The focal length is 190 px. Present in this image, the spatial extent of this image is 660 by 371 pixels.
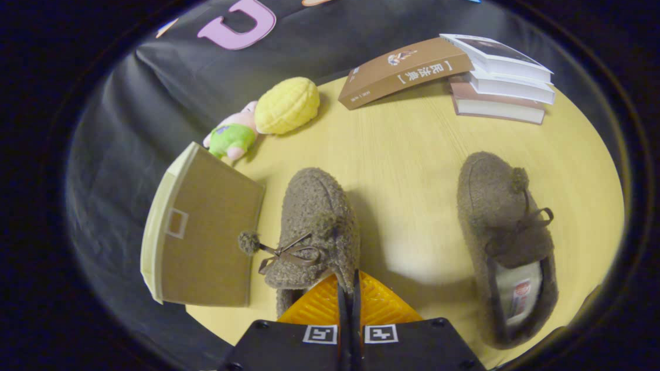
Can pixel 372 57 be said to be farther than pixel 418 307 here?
Yes

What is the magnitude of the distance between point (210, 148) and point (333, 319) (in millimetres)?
530

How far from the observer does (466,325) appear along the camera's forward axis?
11.4cm

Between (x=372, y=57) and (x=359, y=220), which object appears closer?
(x=359, y=220)

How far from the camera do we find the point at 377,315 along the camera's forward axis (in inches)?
2.95

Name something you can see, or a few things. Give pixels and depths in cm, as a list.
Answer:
- table (417, 152): 25.1 cm

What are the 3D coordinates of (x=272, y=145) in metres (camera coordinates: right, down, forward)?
(-0.138, -0.110, 0.439)

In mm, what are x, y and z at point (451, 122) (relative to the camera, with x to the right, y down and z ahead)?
(184, -118, 244)

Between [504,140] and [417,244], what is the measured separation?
0.726 ft

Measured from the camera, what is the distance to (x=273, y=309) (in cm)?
23.8

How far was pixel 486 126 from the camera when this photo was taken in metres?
0.211

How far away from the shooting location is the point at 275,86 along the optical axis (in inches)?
15.96

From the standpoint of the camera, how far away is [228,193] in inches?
11.28

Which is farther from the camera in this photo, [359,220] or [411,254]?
[359,220]

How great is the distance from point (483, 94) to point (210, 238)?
48.3 cm

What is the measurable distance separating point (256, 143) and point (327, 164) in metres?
0.278

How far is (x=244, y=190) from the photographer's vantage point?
320 mm

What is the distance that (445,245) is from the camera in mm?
180
